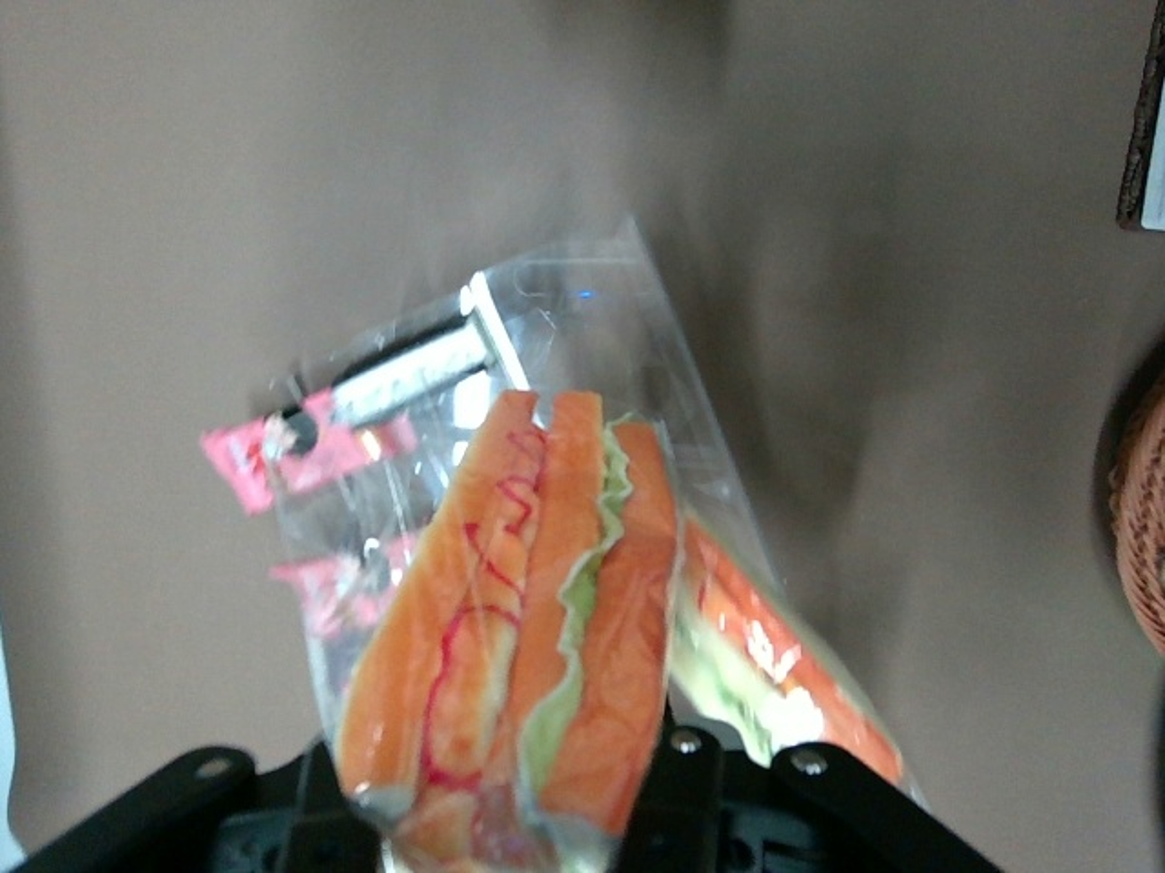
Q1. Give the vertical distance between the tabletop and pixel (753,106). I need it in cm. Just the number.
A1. 0.0

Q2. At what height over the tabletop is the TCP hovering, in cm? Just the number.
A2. 31.5

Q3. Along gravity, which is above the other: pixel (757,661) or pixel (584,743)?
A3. pixel (584,743)

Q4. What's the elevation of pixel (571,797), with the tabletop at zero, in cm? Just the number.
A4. 37.1

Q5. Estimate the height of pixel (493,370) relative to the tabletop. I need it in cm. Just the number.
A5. 13.5

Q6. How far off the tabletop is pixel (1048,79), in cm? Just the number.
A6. 0.0

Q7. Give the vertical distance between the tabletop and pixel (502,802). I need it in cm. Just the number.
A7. 37.2

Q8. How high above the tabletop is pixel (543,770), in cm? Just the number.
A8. 36.9

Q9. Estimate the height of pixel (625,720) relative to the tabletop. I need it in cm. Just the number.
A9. 36.1

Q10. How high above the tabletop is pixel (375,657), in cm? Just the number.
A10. 35.6

